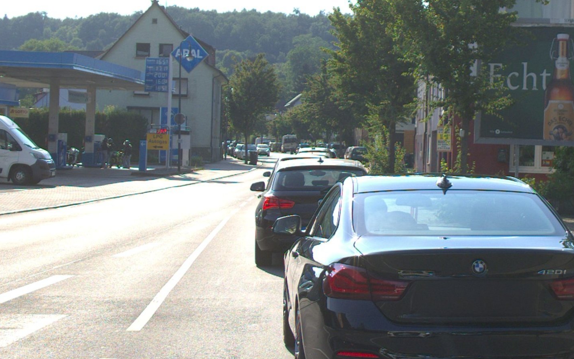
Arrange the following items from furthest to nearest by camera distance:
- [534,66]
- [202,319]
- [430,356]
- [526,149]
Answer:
[526,149], [534,66], [202,319], [430,356]

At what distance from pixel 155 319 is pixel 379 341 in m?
6.28

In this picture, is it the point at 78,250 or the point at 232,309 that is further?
the point at 78,250

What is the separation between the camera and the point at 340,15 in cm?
4793

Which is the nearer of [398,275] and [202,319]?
[398,275]

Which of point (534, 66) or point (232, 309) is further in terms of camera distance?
point (534, 66)

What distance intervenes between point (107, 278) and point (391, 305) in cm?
1021

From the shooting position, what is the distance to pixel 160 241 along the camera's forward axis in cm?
2304

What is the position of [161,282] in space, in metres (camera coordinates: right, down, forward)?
(-1.48, 1.20, 16.34)

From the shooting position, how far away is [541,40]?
30894mm

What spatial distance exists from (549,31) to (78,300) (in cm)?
1896

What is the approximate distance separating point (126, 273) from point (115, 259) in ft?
6.66

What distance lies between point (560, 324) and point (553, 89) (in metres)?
24.6

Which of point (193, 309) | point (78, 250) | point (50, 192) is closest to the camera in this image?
point (193, 309)

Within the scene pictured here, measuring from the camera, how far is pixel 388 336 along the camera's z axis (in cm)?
684

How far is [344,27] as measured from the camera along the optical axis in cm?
4900

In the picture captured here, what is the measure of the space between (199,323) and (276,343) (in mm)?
1565

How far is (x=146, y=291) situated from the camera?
1531 cm

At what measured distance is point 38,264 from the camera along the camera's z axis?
735 inches

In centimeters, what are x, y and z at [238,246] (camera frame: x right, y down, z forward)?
(-77, 106, 2192)

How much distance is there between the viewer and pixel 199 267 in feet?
59.5

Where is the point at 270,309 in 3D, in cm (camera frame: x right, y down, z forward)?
(-16, 127, 1356)

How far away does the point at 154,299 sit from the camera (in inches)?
565
